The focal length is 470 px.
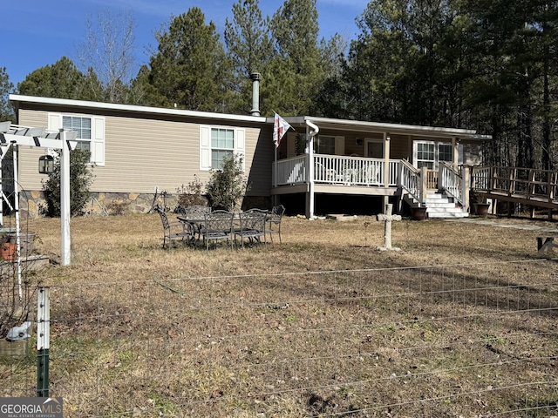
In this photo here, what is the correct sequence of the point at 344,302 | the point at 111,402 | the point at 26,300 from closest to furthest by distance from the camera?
the point at 111,402, the point at 26,300, the point at 344,302

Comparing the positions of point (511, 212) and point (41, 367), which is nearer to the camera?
point (41, 367)

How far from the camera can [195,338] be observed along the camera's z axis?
398 cm

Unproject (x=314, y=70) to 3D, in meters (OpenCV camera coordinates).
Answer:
(2.22, -8.76, 29.47)

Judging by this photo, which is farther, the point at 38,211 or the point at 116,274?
the point at 38,211

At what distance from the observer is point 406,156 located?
61.7ft

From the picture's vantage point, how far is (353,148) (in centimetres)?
1816

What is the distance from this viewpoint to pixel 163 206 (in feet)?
50.0

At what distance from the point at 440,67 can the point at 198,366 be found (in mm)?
23006

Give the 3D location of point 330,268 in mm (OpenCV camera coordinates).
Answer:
(743, 856, 6707)

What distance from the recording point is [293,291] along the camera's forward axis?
17.7 ft

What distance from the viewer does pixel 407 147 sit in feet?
61.8

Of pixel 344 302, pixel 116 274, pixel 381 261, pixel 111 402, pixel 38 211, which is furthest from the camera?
pixel 38 211

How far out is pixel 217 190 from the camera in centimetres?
1541

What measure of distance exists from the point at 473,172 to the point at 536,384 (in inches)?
555

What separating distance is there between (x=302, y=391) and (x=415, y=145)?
1626 centimetres

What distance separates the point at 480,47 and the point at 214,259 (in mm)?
18361

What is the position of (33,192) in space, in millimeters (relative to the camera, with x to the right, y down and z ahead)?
(-7174, -497, 13680)

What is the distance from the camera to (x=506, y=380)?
10.5ft

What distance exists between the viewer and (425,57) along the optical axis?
75.9 feet

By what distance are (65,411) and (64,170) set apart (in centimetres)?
480

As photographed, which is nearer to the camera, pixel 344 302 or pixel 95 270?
pixel 344 302

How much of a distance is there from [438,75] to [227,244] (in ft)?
58.4
